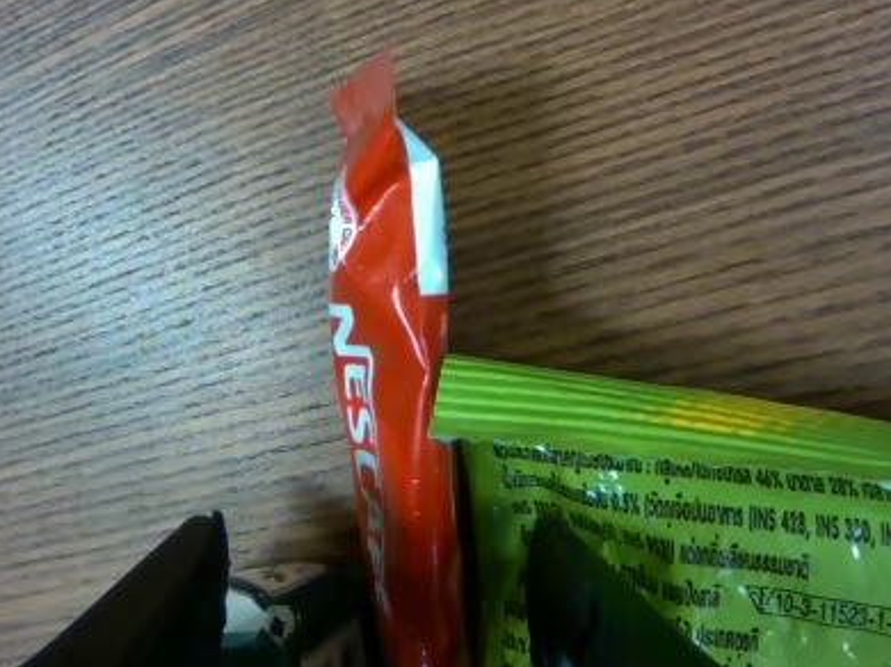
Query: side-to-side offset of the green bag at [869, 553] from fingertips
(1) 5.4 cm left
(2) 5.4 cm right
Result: 2
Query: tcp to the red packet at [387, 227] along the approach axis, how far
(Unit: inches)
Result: 0.5 in
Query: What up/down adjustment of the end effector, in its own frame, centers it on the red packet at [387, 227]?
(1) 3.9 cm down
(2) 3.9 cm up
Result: 2
